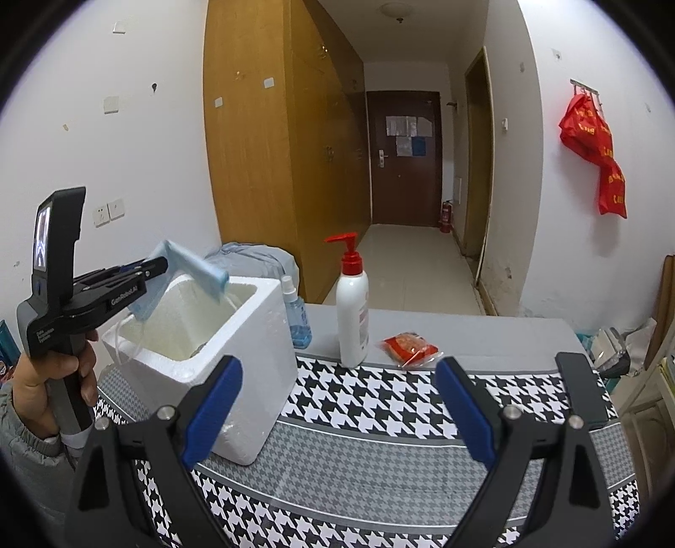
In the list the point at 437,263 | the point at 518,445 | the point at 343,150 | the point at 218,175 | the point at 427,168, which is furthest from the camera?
the point at 427,168

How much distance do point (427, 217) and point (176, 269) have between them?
3764mm

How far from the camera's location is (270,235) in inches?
59.04

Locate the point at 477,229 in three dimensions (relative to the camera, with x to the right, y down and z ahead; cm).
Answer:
(147.3, -61.0, 240.6)

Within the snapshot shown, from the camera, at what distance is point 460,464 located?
0.221 metres

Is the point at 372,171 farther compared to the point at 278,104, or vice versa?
the point at 372,171

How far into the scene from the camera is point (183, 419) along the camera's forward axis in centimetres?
6.4

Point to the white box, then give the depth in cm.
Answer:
[257, 337], 25.5 cm

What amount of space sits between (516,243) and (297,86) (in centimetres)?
155.6

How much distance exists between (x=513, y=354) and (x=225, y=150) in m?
1.645

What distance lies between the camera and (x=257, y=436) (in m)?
0.253

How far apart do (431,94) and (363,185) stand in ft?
5.710

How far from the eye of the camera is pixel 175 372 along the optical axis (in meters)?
0.169

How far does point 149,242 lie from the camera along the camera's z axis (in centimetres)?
105.0

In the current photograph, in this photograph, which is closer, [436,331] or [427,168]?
[436,331]

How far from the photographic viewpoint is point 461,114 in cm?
221.1

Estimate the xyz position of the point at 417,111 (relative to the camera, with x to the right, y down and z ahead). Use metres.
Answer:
(1.093, -2.440, 2.851)

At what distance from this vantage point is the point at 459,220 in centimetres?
282.6
